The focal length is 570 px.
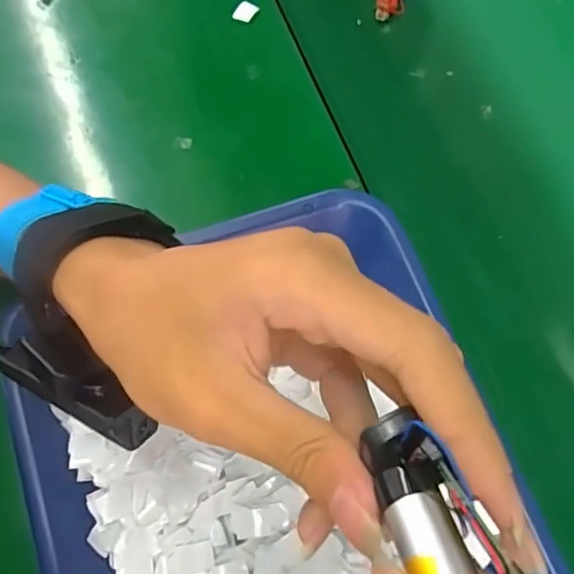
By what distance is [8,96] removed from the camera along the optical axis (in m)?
0.434

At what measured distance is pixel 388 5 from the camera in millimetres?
470

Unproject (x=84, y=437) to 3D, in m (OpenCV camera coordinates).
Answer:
(-0.115, 0.086, 0.325)

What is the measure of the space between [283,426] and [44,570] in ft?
0.701

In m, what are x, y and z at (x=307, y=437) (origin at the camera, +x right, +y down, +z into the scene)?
(0.006, 0.040, 0.152)

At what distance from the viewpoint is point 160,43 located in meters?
0.460

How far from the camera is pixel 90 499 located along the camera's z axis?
31.2cm

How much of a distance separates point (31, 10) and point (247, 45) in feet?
0.563

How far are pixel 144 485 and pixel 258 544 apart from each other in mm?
71

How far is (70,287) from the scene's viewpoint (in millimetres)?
199

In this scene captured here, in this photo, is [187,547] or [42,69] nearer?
[187,547]

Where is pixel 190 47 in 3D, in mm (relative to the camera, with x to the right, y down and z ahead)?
(-77, -189, 461)

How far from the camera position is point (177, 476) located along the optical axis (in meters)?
0.312

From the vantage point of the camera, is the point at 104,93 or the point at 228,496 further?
the point at 104,93

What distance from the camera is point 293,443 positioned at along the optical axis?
152 millimetres

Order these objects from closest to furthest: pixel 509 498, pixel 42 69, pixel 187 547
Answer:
1. pixel 509 498
2. pixel 187 547
3. pixel 42 69

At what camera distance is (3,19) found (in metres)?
0.457

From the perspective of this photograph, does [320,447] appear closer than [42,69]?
Yes

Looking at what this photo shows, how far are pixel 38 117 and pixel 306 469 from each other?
0.381 m

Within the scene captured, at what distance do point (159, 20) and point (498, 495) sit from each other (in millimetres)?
455

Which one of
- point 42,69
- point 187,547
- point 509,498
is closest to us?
point 509,498

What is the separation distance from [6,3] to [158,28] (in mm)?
120

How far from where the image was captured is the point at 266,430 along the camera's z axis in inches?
6.08
